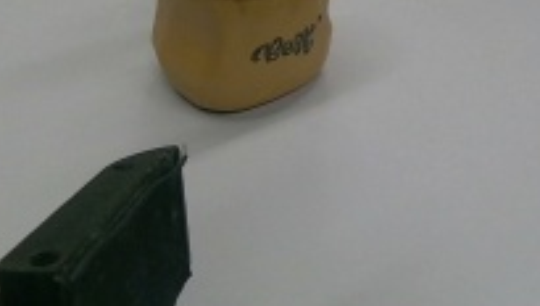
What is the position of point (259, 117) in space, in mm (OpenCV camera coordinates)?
(-4, -17, 272)

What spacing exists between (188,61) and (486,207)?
14.3cm

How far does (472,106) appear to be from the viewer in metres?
0.279

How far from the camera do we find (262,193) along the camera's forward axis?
23.8cm

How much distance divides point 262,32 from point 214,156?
0.057 metres

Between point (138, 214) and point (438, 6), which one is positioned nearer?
point (138, 214)

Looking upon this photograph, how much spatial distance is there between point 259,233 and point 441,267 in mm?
71

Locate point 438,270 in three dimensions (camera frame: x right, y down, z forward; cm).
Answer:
(6.4, 4.4, 21.0)

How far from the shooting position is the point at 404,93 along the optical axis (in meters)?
0.286

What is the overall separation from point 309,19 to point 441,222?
106 mm

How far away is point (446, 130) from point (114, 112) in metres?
0.155

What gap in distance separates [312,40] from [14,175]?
13.7 centimetres

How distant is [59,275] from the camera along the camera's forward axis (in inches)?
2.60

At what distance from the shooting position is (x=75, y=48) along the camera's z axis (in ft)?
1.013

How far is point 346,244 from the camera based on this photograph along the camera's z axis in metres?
0.219

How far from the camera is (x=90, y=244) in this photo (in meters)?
0.072

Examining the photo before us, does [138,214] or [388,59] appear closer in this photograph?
[138,214]

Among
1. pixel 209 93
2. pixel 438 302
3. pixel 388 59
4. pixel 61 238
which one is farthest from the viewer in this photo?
pixel 388 59

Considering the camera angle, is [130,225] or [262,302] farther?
[262,302]

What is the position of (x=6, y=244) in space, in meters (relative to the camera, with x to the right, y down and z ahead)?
(-0.094, 0.033, 0.221)

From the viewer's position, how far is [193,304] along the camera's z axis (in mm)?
201

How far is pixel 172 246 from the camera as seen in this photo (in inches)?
3.67

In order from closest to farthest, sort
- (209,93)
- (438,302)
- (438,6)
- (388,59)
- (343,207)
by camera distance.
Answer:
(438,302), (343,207), (209,93), (388,59), (438,6)
